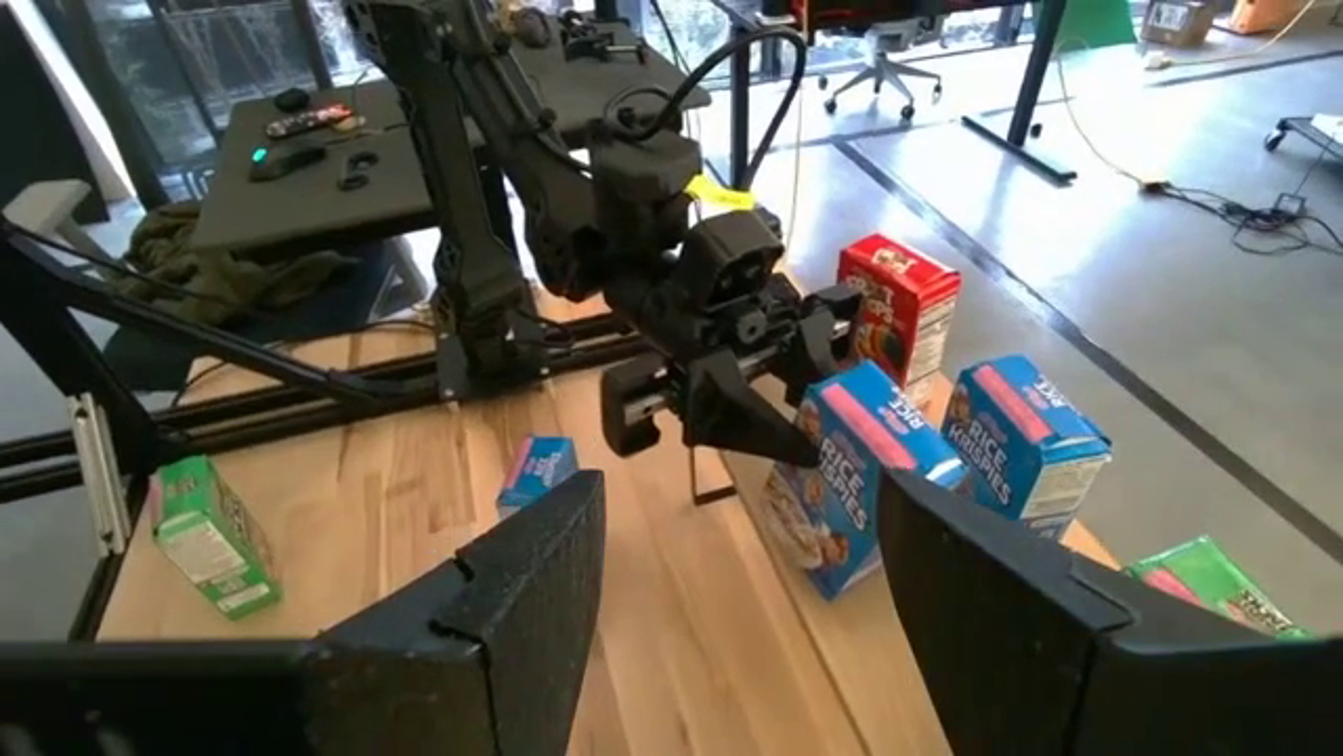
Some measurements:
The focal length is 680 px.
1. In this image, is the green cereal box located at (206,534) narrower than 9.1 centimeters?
Yes.
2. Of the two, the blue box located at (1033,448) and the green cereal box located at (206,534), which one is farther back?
green cereal box
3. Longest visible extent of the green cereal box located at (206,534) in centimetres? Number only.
14.0
